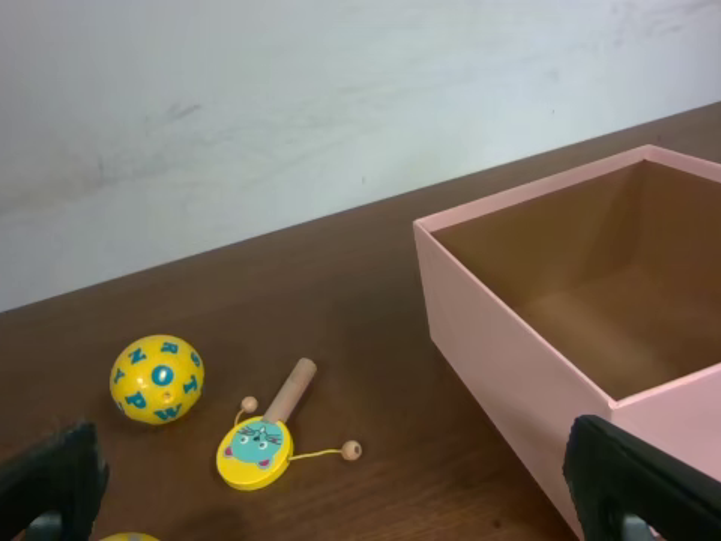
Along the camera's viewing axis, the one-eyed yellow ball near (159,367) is 13.0 inches out.
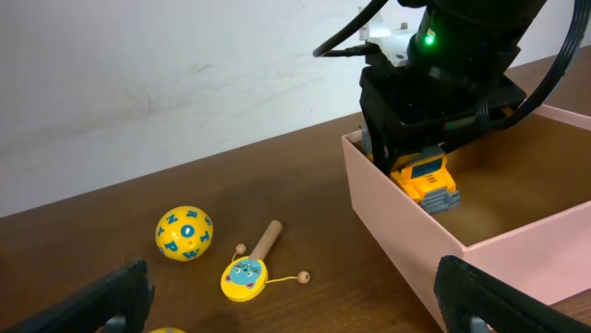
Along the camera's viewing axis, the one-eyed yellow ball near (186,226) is 13.0 inches out.
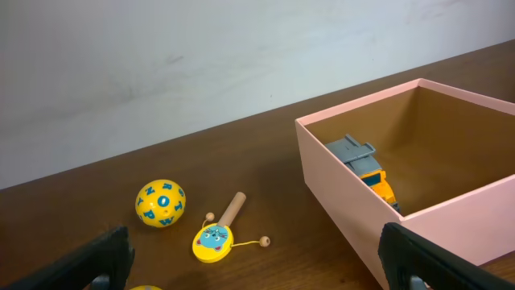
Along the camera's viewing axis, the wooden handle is 13.6 inches out.
